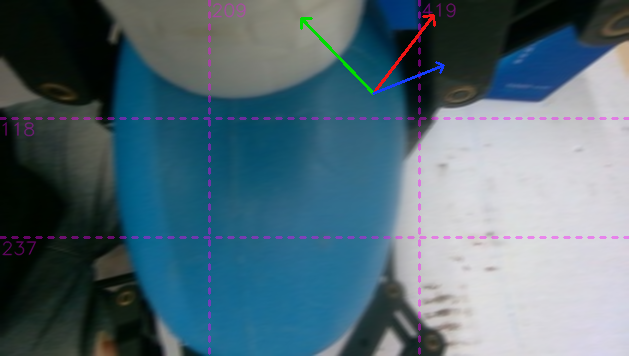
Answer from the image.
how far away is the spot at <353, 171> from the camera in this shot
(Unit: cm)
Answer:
6.6 cm.
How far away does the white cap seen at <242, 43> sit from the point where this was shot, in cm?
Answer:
4.8 cm.
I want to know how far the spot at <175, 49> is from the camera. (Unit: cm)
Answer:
5.0 cm.
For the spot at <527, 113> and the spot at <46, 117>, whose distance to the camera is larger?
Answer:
The spot at <46, 117>.
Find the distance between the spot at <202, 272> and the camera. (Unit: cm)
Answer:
6.5 cm.
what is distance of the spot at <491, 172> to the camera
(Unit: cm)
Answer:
32.2 cm.
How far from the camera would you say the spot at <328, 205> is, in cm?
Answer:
6.5 cm.
